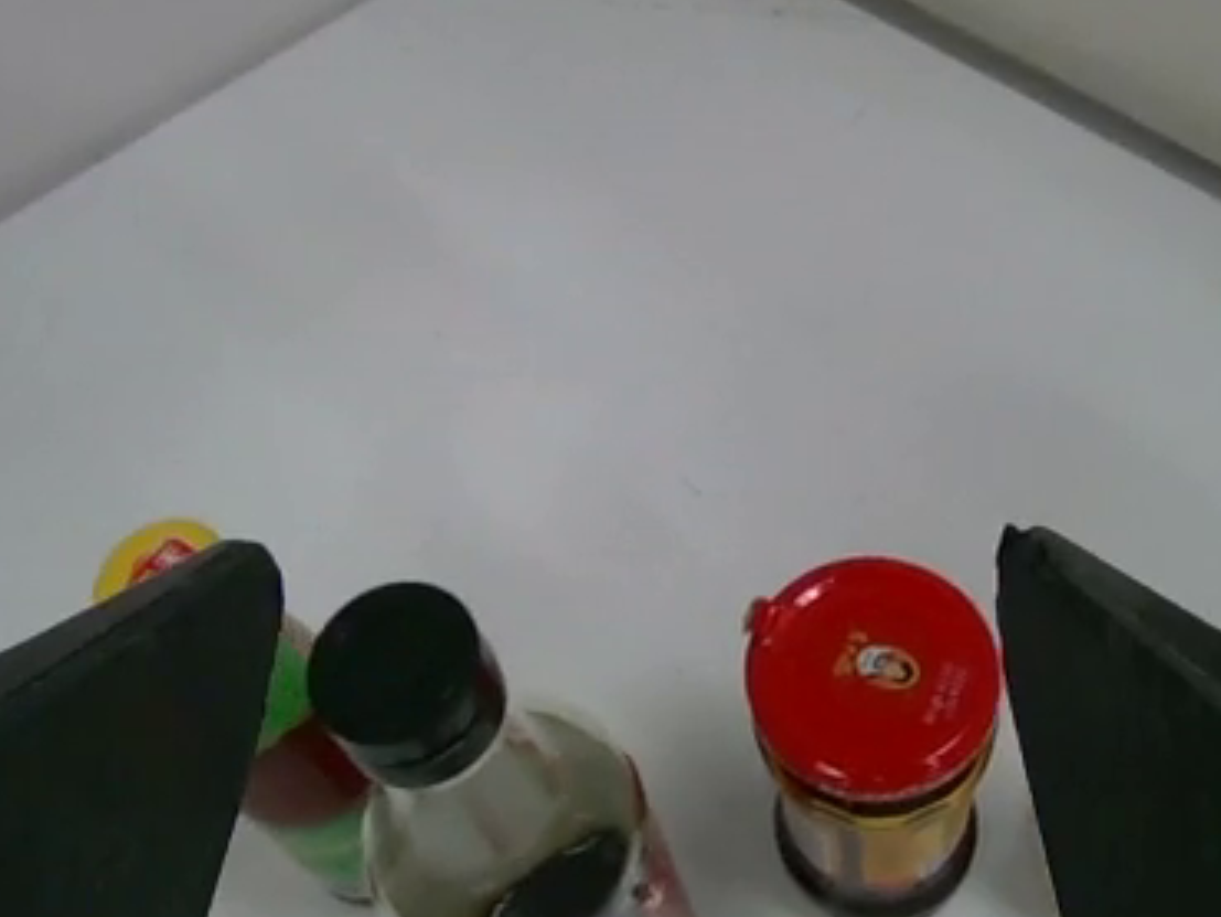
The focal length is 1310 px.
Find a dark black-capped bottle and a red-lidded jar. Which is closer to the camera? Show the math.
Dark black-capped bottle: pixel (517, 855), depth ~ 26.7 cm
Red-lidded jar: pixel (878, 680), depth ~ 33.1 cm
Depths: 26.7 < 33.1
Answer: dark black-capped bottle
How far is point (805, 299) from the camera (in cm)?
58.8
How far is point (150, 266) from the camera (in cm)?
65.4
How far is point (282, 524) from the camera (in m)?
0.547
